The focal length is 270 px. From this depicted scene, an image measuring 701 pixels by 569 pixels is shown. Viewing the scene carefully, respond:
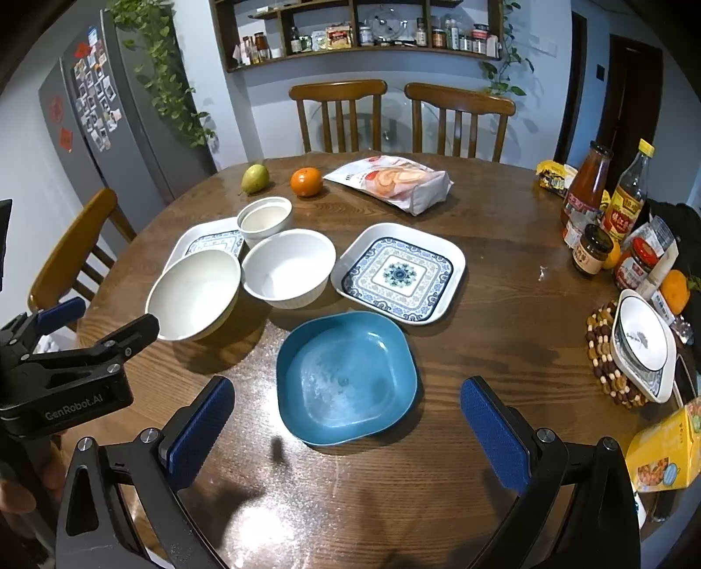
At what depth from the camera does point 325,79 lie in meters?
1.03

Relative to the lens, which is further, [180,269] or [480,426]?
[180,269]

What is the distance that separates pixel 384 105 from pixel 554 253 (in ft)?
3.97

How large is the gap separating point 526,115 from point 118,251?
2.49 m

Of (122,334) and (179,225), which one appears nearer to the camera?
(122,334)

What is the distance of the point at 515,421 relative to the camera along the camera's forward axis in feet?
0.23

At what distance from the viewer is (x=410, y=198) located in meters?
0.39

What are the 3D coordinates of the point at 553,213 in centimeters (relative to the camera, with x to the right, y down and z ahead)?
(42.4, -17.7, 41.8)

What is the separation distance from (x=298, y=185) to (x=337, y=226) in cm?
12.5

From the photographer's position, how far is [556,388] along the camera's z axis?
0.737 ft

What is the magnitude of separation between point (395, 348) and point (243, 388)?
6.61 inches

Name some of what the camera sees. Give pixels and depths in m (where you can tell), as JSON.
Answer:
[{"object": "yellow box", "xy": [666, 454]}, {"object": "blue square plate", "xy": [346, 379], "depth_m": 0.262}, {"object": "beaded mat", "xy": [602, 350]}]

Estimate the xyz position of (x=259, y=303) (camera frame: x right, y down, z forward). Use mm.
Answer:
(-115, 5, 339)

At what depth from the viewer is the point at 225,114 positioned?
107.0 cm

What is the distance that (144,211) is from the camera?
3.553 feet

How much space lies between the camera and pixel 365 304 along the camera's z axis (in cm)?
30.0

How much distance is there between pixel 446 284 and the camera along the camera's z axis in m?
0.33

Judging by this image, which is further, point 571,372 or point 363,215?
point 363,215
